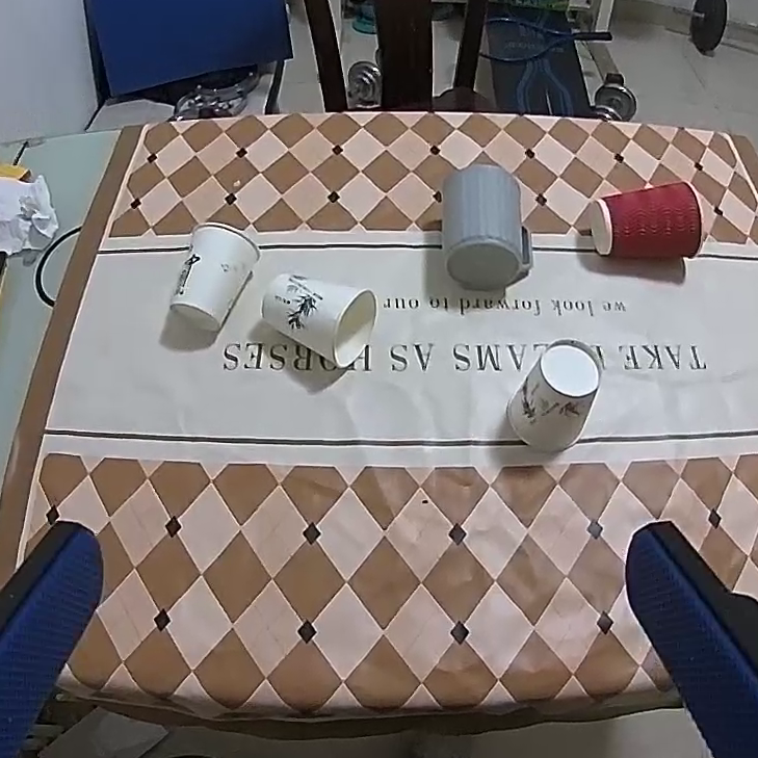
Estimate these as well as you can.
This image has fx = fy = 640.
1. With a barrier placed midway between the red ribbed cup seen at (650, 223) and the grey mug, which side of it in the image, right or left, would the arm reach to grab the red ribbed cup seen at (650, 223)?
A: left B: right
B: right
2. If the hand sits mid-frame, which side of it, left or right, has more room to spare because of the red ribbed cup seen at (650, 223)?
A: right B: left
B: left
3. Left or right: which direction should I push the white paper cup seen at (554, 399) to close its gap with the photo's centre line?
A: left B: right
A: left
